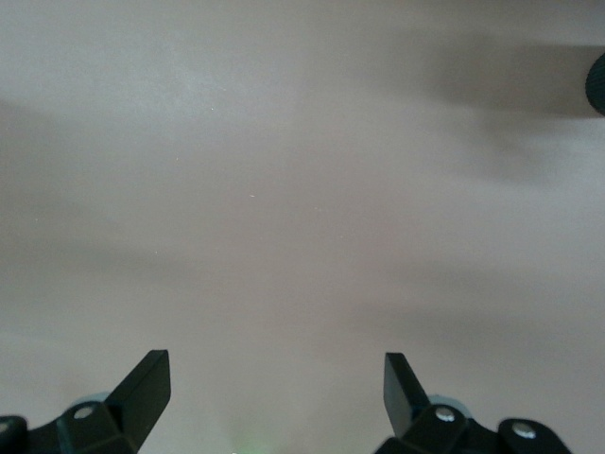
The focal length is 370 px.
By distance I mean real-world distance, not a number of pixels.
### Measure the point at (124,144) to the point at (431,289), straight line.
21.3 inches.

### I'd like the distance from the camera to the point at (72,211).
23.7 inches.

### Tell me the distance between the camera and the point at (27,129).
22.8 inches.

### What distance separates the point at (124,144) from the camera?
22.6 inches.

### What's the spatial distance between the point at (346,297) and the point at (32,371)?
23.3 inches.

